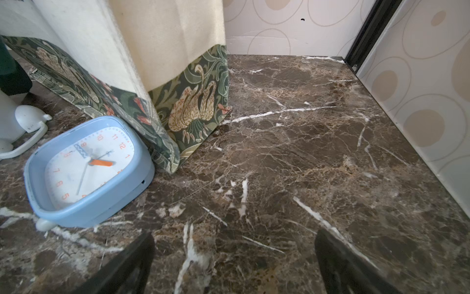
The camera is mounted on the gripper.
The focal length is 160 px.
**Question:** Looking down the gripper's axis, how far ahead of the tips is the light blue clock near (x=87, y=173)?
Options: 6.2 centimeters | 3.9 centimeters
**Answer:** 6.2 centimeters

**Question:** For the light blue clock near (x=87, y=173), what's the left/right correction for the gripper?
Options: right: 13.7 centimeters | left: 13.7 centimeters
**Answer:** left: 13.7 centimeters

